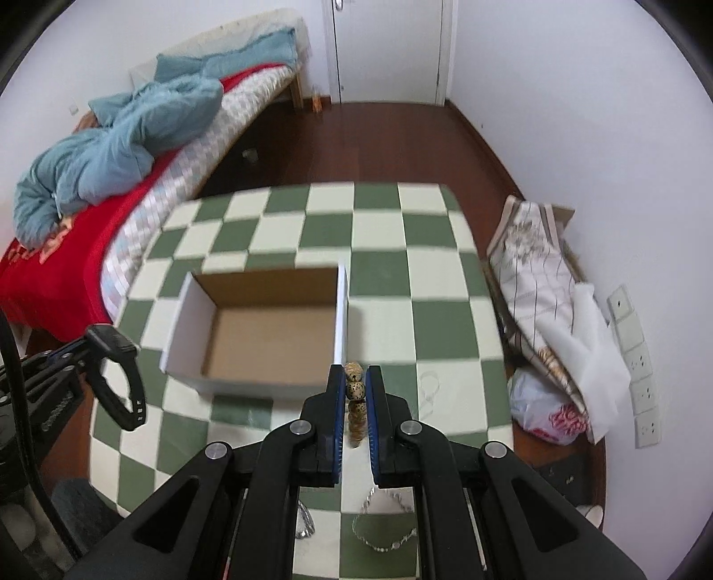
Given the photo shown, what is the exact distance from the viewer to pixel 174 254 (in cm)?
39.5

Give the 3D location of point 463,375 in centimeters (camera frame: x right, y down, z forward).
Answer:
(12.0, 7.9, 28.0)

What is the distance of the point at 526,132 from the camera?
867 mm

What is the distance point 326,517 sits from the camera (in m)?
0.208

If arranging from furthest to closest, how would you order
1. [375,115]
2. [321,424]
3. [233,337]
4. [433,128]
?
[375,115]
[433,128]
[233,337]
[321,424]

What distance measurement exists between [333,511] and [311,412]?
0.698 feet

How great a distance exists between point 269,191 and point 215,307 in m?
0.249

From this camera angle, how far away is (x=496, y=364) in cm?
28.3

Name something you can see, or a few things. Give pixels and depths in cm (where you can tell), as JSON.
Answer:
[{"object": "tan wooden bead bracelet", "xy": [355, 393]}, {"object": "box", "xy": [263, 335], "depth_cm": 31.3}]

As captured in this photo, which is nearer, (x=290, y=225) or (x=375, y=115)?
(x=290, y=225)

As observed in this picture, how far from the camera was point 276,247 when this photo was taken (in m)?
0.385

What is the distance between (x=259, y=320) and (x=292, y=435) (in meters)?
0.274

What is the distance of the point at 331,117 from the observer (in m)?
1.661

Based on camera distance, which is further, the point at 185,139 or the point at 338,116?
the point at 338,116

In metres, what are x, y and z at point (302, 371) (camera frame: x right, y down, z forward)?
(-0.057, 0.074, 0.289)

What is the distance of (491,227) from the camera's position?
1.030m

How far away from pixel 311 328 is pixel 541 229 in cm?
69.6

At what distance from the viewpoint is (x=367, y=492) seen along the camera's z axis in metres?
0.222
